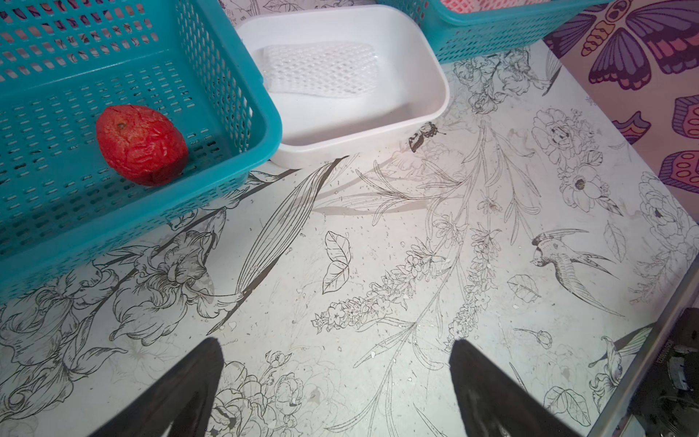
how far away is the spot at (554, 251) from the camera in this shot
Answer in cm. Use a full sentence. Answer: The depth of the spot at (554, 251) is 34.4 cm.
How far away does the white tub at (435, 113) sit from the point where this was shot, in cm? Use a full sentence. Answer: The white tub at (435, 113) lies at roughly 28.3 cm from the camera.
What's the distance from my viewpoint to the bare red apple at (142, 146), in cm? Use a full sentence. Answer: From the lens, the bare red apple at (142, 146) is about 21.1 cm away.
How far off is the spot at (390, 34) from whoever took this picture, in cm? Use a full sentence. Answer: The range from the camera to the spot at (390, 34) is 33.4 cm.
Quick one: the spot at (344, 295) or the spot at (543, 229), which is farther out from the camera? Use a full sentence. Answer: Between the spot at (543, 229) and the spot at (344, 295), the object deeper in the scene is the spot at (543, 229).
